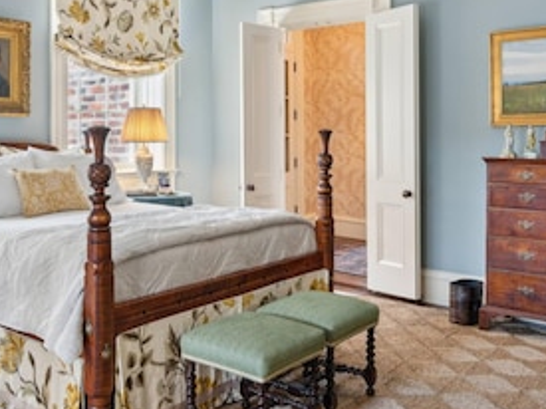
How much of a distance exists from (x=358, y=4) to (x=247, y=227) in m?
2.78

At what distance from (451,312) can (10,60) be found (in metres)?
3.61

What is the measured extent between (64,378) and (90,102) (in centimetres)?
315

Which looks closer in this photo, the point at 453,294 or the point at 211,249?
the point at 211,249

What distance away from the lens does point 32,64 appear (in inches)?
188

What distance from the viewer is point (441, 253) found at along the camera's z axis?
5.20 meters

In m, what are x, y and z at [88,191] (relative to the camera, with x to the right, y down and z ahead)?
(-1.23, -0.09, 4.28)

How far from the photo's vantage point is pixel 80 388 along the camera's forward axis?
105 inches

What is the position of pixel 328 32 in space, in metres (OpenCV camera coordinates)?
(0.67, -2.10, 7.85)

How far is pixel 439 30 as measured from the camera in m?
5.01

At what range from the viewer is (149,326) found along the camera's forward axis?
9.25ft

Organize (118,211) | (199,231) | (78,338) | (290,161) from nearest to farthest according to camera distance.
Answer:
(78,338) → (199,231) → (118,211) → (290,161)

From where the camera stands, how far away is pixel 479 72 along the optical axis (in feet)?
15.9

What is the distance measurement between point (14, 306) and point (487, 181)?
3.12 m

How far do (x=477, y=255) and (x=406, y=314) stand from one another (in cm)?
70

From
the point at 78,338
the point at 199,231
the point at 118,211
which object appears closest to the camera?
the point at 78,338

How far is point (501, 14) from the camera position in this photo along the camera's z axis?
4721mm

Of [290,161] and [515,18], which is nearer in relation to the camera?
[515,18]

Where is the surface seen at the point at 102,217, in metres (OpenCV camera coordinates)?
(-0.67, 0.05, 2.51)

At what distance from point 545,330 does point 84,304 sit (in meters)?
3.25

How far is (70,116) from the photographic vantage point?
520 cm

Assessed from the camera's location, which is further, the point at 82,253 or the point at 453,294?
the point at 453,294

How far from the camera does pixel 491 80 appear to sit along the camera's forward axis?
478 cm
